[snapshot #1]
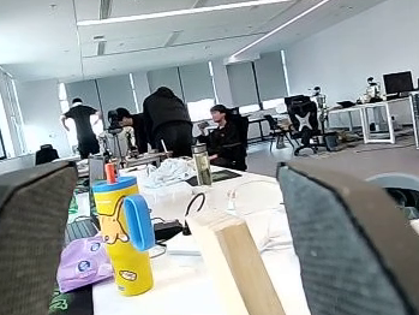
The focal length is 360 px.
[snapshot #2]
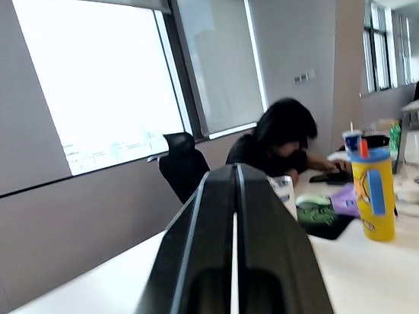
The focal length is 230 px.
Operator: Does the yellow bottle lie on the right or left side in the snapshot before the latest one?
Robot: left
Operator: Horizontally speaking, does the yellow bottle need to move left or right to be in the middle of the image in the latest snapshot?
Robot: left
